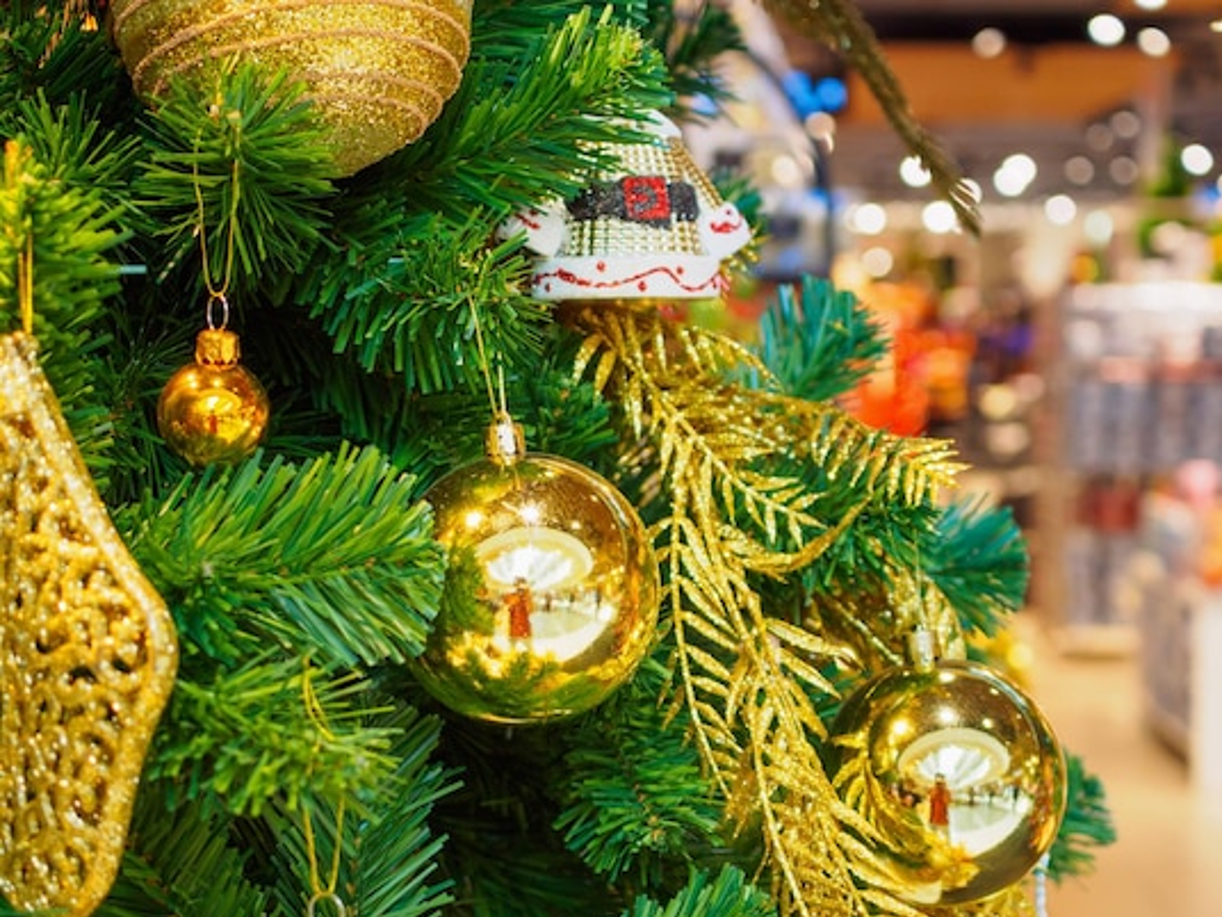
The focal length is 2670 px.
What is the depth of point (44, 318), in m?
0.789
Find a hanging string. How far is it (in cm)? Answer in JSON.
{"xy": [308, 833], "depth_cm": 83.5}
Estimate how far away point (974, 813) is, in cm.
97.0
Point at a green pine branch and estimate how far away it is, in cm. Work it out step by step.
Location: (295, 560)
Endpoints: (131, 544), (441, 571)
Apparent size = √((441 - 131)² + (571 - 544)²) = 311 px
Actual size ≈ 9.6 cm
Depth = focal length · actual size / apparent size = 2670 · 9.6 / 311 = 82.4 cm
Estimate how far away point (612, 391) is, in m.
1.068
